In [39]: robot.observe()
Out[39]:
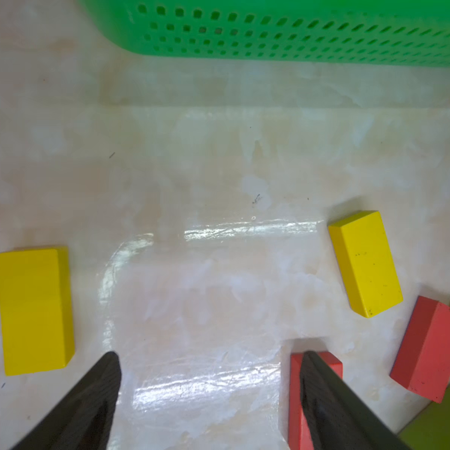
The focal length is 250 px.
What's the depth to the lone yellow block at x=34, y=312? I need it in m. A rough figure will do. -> roughly 0.13 meters
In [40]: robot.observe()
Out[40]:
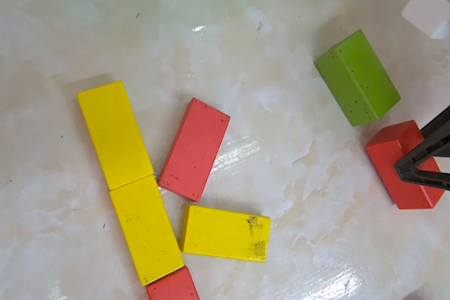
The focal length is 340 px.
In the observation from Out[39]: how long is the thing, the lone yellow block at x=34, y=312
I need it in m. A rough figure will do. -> roughly 0.06 meters
